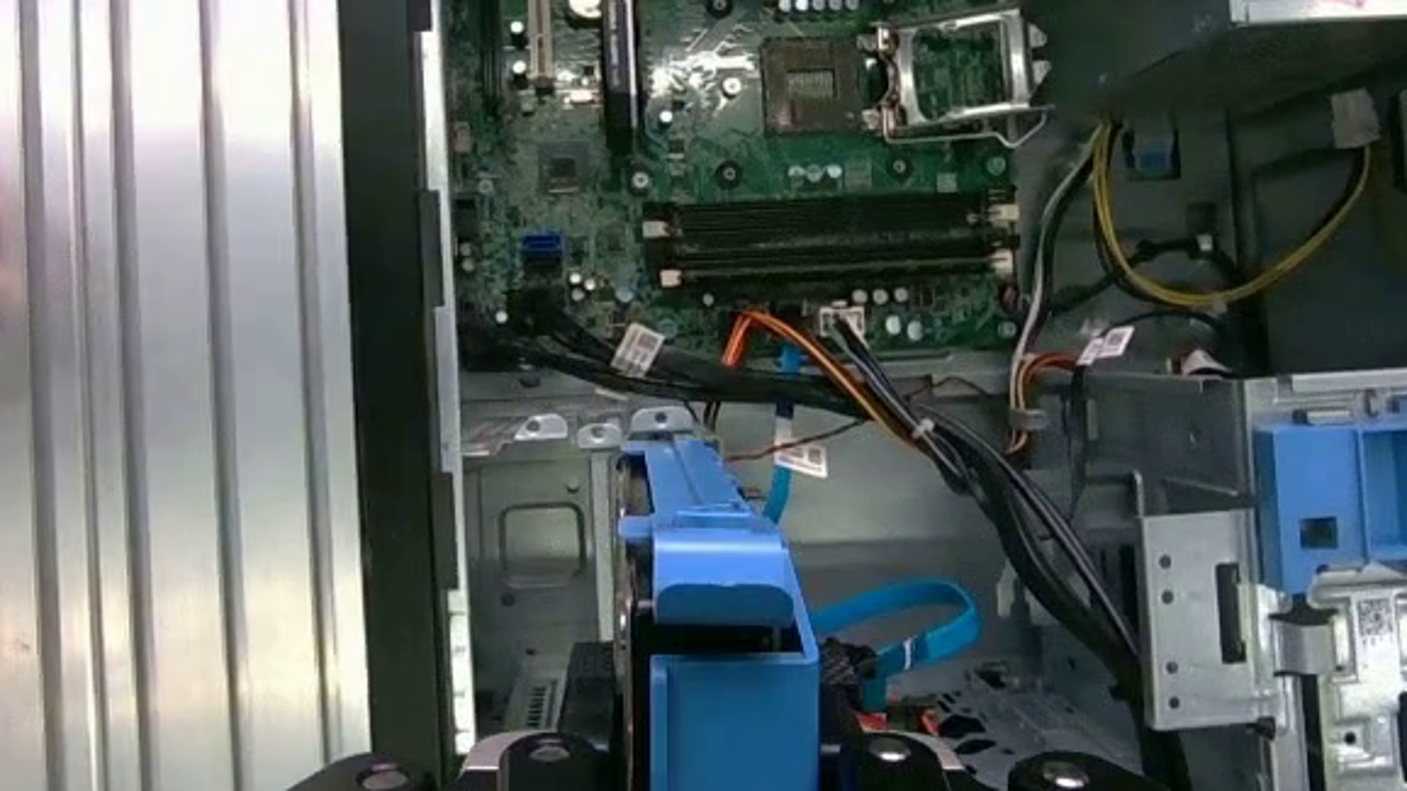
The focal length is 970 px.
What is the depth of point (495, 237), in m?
0.414
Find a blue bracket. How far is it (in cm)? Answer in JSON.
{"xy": [733, 716], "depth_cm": 11.8}
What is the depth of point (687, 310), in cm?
41.4
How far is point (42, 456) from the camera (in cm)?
42.3
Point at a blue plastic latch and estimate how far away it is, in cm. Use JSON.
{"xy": [1340, 487], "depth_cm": 26.8}
